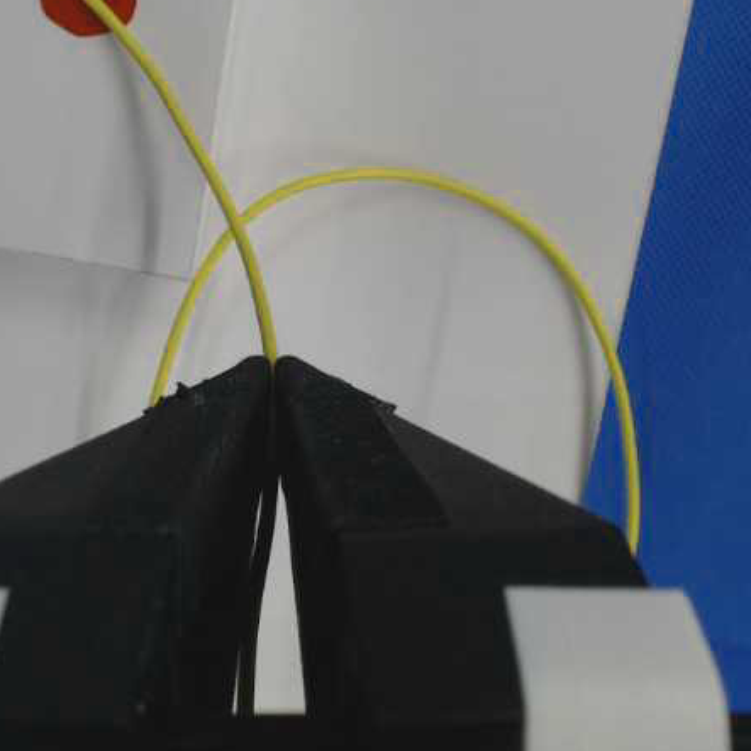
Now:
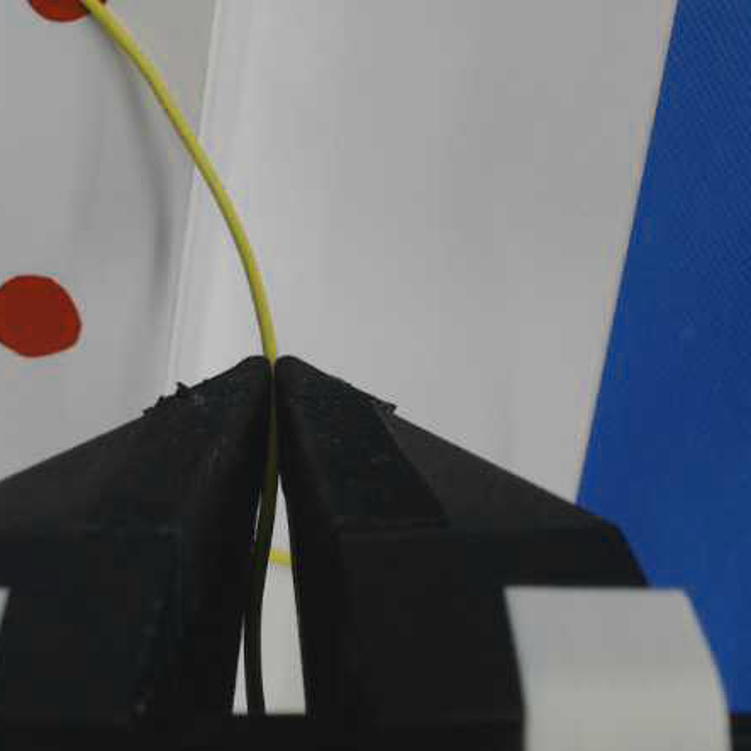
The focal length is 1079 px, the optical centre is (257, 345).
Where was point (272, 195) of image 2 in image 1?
out of view
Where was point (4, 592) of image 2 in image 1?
on the gripper
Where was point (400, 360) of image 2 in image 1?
[461, 77]
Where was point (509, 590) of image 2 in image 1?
on the gripper
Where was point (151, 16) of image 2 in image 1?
out of view
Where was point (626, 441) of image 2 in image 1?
[691, 179]
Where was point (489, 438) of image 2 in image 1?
[550, 165]
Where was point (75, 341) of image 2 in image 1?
[128, 21]
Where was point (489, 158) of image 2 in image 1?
out of view
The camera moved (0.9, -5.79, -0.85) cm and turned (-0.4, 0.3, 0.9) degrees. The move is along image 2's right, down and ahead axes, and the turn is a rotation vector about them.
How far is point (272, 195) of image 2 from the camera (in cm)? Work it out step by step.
Match in image 1: out of view, so can't triangulate
Estimated depth ≈ 21.5 cm
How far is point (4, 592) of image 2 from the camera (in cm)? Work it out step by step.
Match in image 1: it moves with the camera, so can't triangulate
Estimated depth ≈ 7.1 cm
